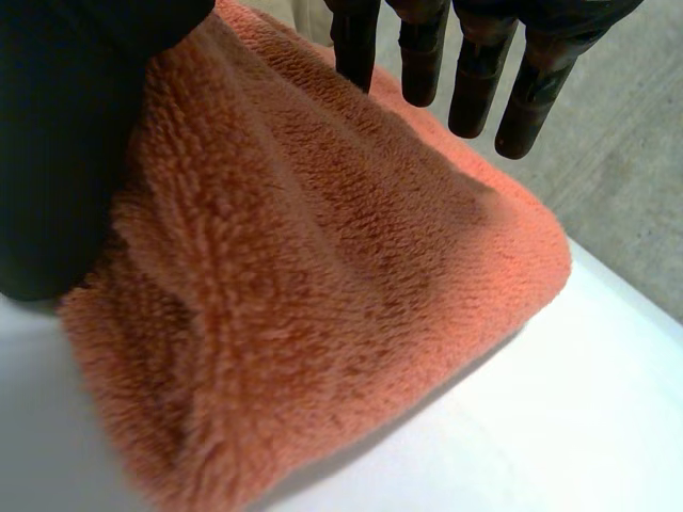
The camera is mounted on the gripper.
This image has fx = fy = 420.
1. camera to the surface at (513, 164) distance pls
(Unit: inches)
25.4 inches
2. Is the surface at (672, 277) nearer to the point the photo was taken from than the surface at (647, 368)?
Nope
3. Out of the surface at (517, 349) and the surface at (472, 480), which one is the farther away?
The surface at (517, 349)
